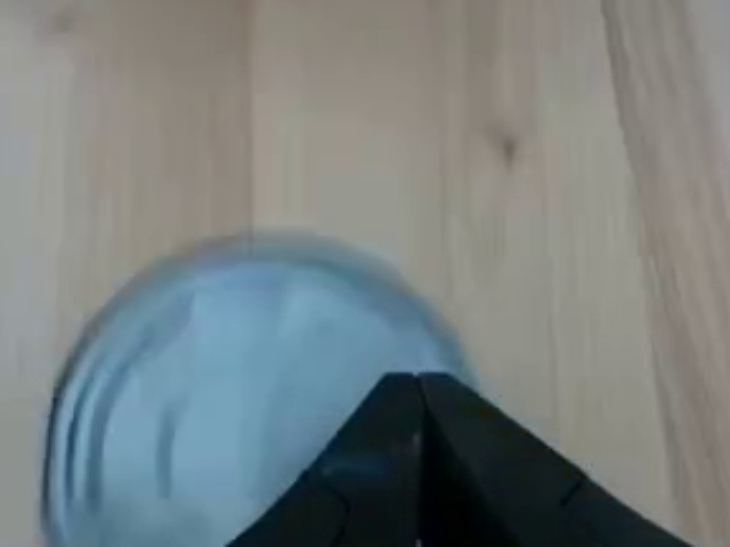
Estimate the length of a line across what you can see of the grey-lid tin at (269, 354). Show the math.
Actual size ≈ 9.3 cm
Edges: (44, 501), (393, 274)
Size in pixels = √((393 − 44)² + (501 − 274)²) = 416 px
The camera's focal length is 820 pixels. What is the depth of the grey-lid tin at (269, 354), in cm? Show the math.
Distance = focal length × actual size / size in pixels = 820 × 9.3 / 416 = 18.3 cm
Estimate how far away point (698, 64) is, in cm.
21.0
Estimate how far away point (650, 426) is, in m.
0.185
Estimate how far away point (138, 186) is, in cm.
19.9
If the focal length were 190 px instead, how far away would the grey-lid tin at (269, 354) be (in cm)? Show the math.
Distance = focal length × actual size / size in pixels = 190 × 9.3 / 416 = 4.2 cm
